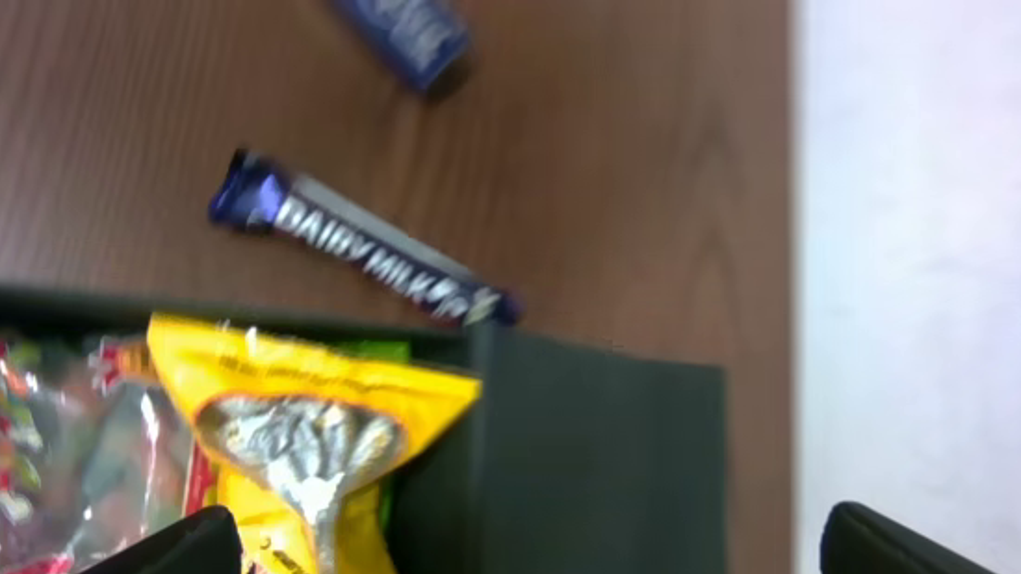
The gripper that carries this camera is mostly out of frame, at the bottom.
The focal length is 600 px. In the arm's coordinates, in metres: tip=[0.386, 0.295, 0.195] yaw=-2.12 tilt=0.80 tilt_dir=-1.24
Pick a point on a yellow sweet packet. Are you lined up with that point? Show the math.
Yellow sweet packet: pixel (270, 392)
Where the gripper would land if it went straight down: (302, 482)
Error right in the picture ~ -0.013 m
Error up in the picture ~ 0.031 m
Picture right, in the arm's axes = (cos(yaw), sin(yaw)) = (cos(-2.12), sin(-2.12)) = (-0.522, -0.853)
Picture up, in the arm's axes = (-sin(yaw), cos(yaw)) = (0.853, -0.522)
Move = error right * picture right + error up * picture up = -0.013 * (-0.522, -0.853) + 0.031 * (0.853, -0.522) = (0.033, -0.005) m
Goal = tip + move = (0.386, 0.295) + (0.033, -0.005) = (0.419, 0.290) m
Length of the move = sqrt(0.033**2 + (-0.005)**2) = 0.033 m
Lined up (within 0.02 m)? 0.033 >= 0.02, so no
